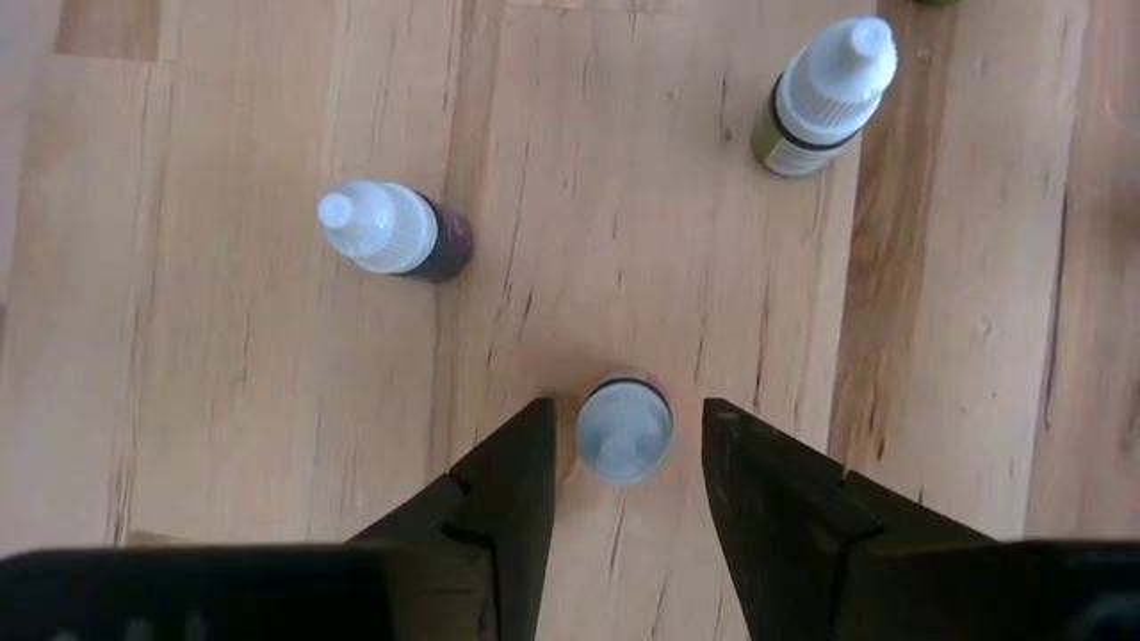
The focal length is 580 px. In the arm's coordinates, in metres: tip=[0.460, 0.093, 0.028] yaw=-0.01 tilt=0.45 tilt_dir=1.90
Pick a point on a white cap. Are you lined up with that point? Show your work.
White cap: at (624, 417)
Where the gripper would land: (635, 419)
Error right in the picture: about -0.002 m
Error up in the picture: about 0.002 m
Picture right, in the arm's axes = (cos(yaw), sin(yaw)) = (cos(-0.01), sin(-0.01)) = (1.000, -0.010)
Picture up, in the arm's axes = (-sin(yaw), cos(yaw)) = (0.010, 1.000)
Move = error right * picture right + error up * picture up = -0.002 * (1.000, -0.010) + 0.002 * (0.010, 1.000) = (-0.002, 0.002) m
New position = tip + move = (0.460, 0.093) + (-0.002, 0.002) = (0.458, 0.095) m
Distance to move = sqrt((-0.002)^2 + 0.002^2) = 0.003 m
Lined up (within 0.02 m)? 0.003 < 0.02, so yes
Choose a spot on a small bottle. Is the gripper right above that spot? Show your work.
Small bottle: at (832, 82)
Where the gripper would land: (635, 419)
Error right in the picture: about 0.033 m
Error up in the picture: about 0.057 m
Picture right, in the arm's axes = (cos(yaw), sin(yaw)) = (cos(-0.01), sin(-0.01)) = (1.000, -0.010)
Picture up, in the arm's axes = (-sin(yaw), cos(yaw)) = (0.010, 1.000)
Move = error right * picture right + error up * picture up = 0.033 * (1.000, -0.010) + 0.057 * (0.010, 1.000) = (0.034, 0.057) m
New position = tip + move = (0.460, 0.093) + (0.034, 0.057) = (0.494, 0.150) m
Distance to move = sqrt(0.034^2 + 0.057^2) = 0.066 m
Lined up (within 0.02 m)? 0.066 >= 0.02, so no
